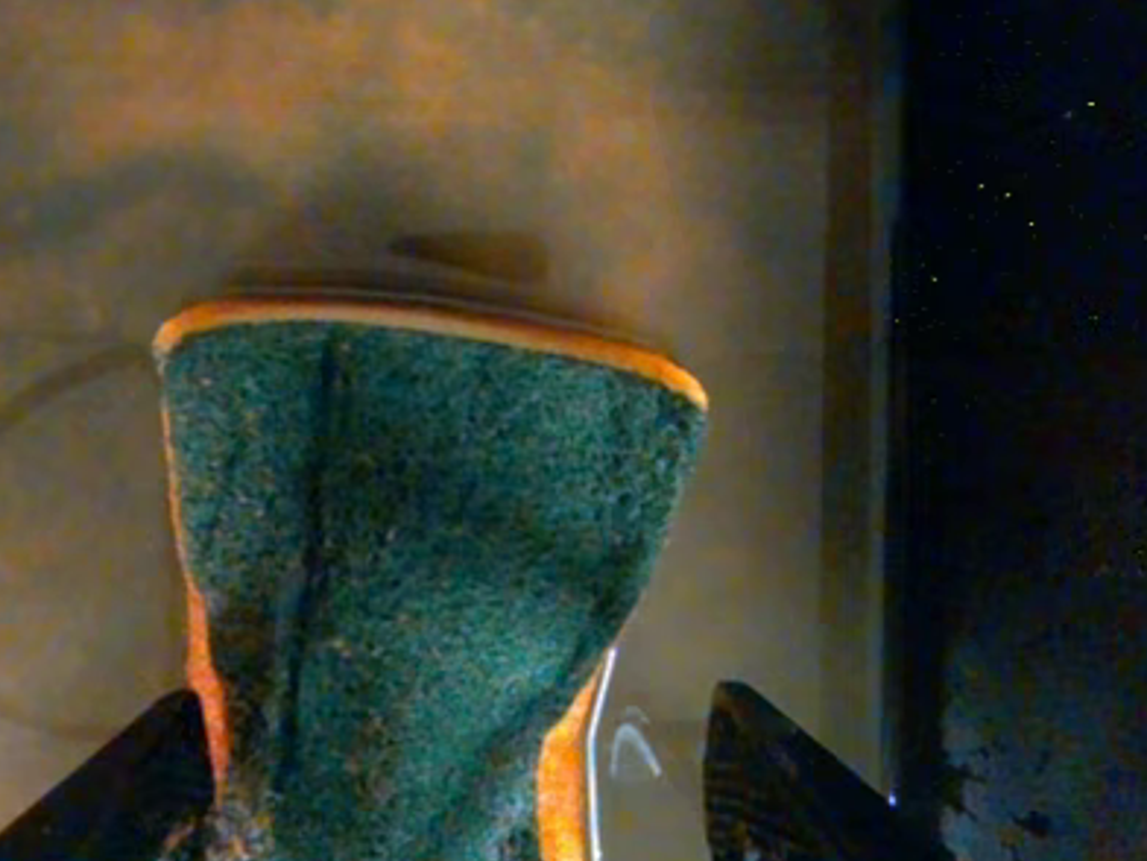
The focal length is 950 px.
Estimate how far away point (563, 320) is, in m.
0.118
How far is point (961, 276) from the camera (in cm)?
10.7
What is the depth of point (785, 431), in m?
0.121
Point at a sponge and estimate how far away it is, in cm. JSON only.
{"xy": [434, 458], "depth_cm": 8.7}
